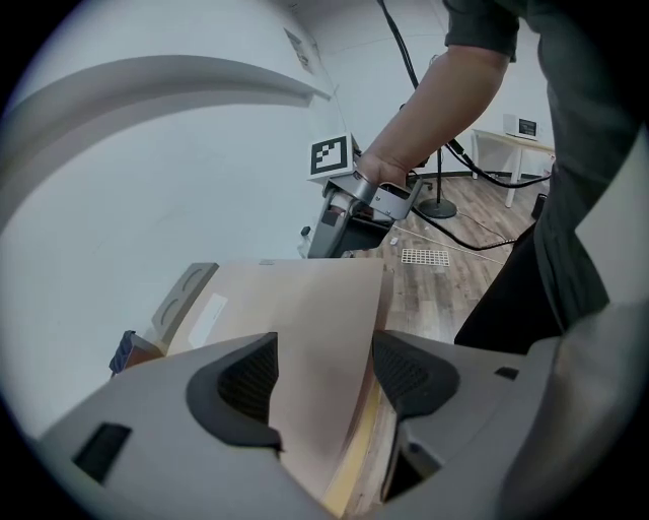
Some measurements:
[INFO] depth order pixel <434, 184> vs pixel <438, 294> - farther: pixel <434, 184>
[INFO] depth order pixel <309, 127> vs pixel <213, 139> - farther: pixel <309, 127>
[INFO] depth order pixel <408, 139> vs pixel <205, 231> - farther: pixel <205, 231>
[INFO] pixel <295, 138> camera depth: 102 cm
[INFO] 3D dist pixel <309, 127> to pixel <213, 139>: 112 cm
